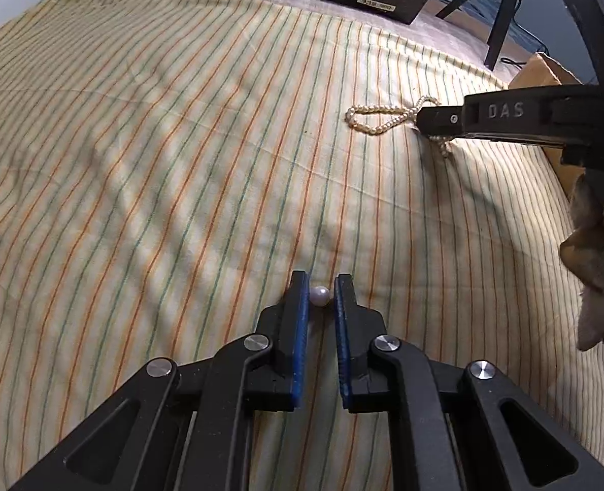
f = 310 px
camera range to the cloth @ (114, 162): 0.124 m
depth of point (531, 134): 0.083 m
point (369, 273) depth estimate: 0.136 m
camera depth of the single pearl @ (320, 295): 0.123 m
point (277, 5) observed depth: 0.213 m
